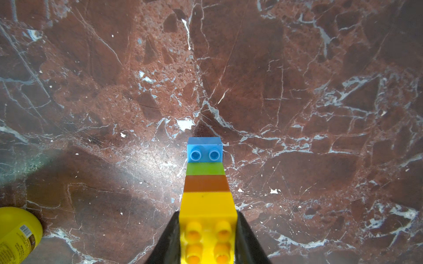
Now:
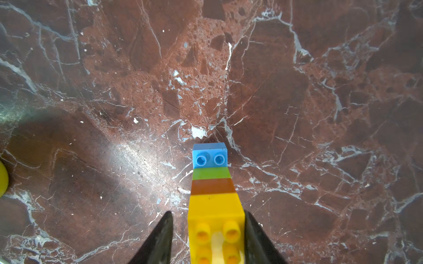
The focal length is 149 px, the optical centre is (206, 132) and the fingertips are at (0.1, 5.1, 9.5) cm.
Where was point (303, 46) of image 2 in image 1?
out of view
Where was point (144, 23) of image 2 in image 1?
[91, 36]
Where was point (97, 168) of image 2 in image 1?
[107, 190]
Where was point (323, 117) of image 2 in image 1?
[312, 58]
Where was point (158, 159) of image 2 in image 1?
[158, 162]
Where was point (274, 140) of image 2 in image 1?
[264, 103]
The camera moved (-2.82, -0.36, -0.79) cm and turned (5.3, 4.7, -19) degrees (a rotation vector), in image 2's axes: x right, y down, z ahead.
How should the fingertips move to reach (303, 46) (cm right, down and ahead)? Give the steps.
Same point in image 1: out of view, so can't triangulate
Depth by eye ≈ 17.1 cm
Right of the camera ≈ 11.1 cm
Down from the camera ≈ -9.3 cm
From the fingertips = (right, down, depth) - fingertips = (11.1, -9.3, 17.1) - (0.1, 5.1, 9.5) = (11.0, -14.4, 7.6) cm
Would closing now pinch that exact spot? no
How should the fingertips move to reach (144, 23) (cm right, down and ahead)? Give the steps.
Same point in image 1: (91, 36)
Lens distortion: small, but non-square pixels can throw off triangulation
Depth by eye ≈ 16.1 cm
Right of the camera ≈ -6.7 cm
Down from the camera ≈ -11.1 cm
From the fingertips = (right, down, depth) - fingertips = (-6.7, -11.1, 16.1) - (0.1, 5.1, 9.5) = (-6.8, -16.2, 6.6) cm
Would closing now pinch that exact spot? no
